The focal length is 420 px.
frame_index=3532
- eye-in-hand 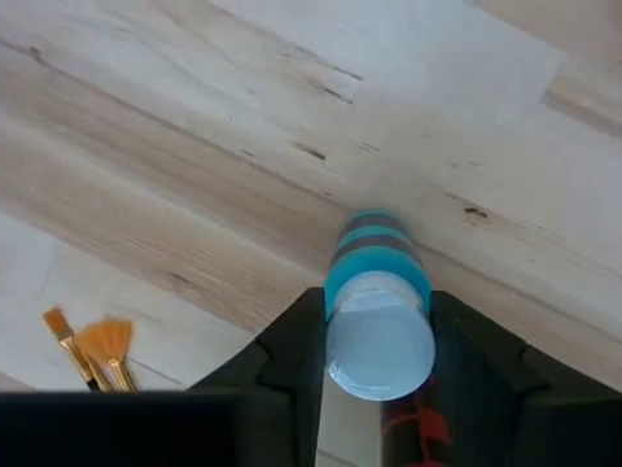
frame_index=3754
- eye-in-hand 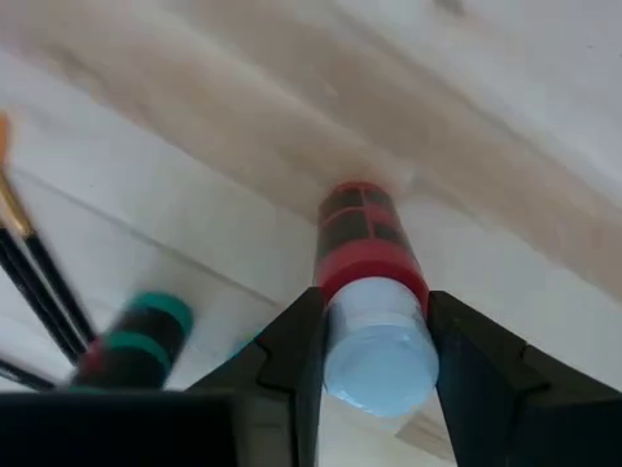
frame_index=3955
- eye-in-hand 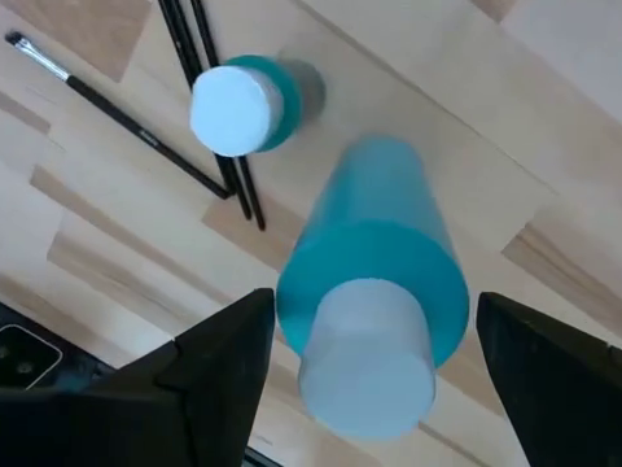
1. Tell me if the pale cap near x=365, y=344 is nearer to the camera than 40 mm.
no
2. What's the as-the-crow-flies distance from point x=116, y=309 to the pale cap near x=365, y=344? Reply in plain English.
approx 261 mm
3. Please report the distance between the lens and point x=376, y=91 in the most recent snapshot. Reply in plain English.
Maybe 213 mm.
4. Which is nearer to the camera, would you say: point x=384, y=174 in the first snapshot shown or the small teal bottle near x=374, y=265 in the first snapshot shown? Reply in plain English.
The small teal bottle near x=374, y=265 in the first snapshot shown sits closer.
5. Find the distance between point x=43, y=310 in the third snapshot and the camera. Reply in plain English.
304 mm from the camera.
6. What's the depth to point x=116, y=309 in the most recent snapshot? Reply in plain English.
294 mm, roughly.
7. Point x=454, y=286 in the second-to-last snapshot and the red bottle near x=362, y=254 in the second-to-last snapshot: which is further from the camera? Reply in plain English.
Point x=454, y=286 in the second-to-last snapshot lies farther out.
